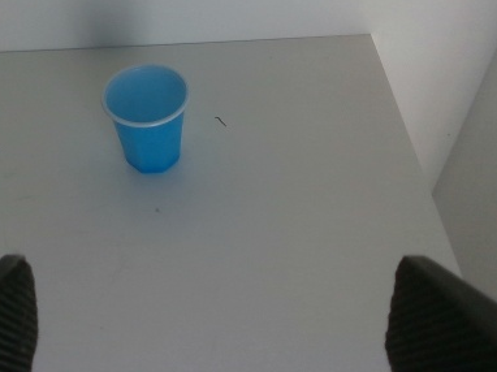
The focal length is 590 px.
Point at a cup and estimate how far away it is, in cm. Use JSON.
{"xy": [147, 91], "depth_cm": 50.1}
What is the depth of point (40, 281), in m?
0.455
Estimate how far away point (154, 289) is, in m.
0.446
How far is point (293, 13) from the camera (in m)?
0.619
